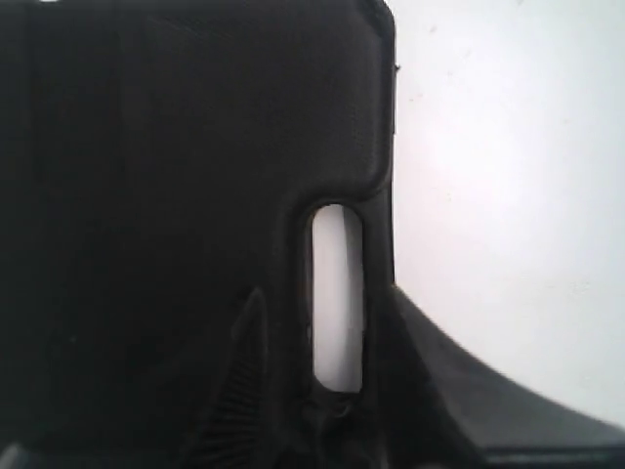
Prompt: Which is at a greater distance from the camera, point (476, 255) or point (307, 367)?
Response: point (476, 255)

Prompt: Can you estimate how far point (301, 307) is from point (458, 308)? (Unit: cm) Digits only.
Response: 9.4

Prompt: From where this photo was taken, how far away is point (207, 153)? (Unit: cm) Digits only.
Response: 20.6

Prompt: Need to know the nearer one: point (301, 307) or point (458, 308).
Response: point (301, 307)

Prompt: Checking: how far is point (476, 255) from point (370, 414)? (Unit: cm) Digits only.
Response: 9.6

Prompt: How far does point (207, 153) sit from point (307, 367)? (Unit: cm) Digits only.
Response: 10.3

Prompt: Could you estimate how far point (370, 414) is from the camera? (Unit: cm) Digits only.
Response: 22.4

